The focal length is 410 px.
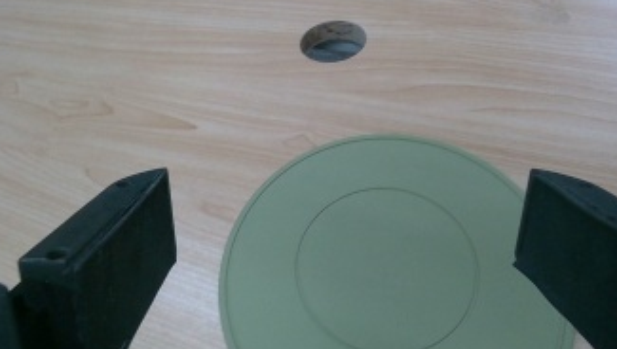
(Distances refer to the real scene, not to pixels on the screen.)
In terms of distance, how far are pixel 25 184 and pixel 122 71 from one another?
0.111 m

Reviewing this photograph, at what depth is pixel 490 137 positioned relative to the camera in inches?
9.23

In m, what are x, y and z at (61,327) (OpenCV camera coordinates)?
(-0.036, 0.022, 0.061)

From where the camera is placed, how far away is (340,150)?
23.8cm

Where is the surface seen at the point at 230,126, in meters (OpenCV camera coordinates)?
(-0.051, -0.032, 0.270)

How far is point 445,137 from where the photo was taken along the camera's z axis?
0.785 ft

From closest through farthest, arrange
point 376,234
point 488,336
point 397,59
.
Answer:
1. point 488,336
2. point 376,234
3. point 397,59

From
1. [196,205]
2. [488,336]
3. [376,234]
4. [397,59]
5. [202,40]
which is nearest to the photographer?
[488,336]

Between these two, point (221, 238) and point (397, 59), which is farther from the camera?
point (397, 59)

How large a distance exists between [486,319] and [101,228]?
0.161 metres

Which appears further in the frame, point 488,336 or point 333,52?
point 333,52

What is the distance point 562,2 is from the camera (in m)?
0.293

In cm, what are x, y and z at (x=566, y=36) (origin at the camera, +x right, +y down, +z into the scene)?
(17.4, -9.3, 27.2)

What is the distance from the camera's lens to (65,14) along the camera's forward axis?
1.275 feet

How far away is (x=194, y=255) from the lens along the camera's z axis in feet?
0.716

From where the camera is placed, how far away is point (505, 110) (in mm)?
243

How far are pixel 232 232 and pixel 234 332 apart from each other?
0.168 feet

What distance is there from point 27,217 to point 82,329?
23.3 cm

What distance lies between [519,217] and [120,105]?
0.878ft

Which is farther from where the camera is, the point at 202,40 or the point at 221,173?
the point at 202,40

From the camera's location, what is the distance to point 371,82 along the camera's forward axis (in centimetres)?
27.4

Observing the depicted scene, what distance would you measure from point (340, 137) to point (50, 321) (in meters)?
0.203

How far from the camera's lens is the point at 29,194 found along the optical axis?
0.261 meters
